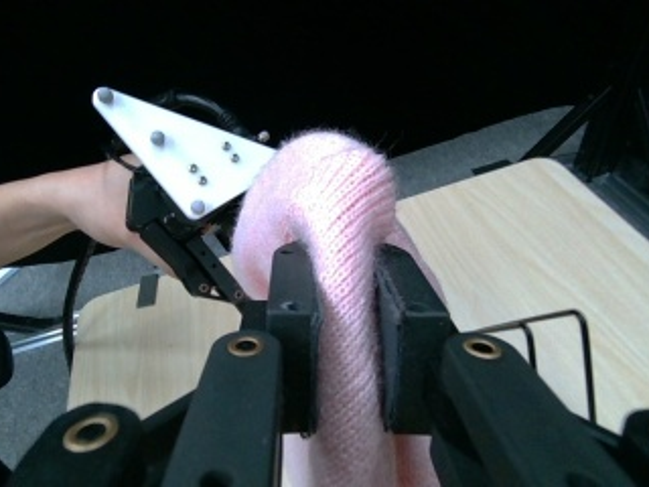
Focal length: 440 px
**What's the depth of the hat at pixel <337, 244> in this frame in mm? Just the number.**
95

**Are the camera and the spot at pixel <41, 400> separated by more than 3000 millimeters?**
no

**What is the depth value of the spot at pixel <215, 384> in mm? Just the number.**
61

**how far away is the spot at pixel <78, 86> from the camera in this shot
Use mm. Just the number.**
864

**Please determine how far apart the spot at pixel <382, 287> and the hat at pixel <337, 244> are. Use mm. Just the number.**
13

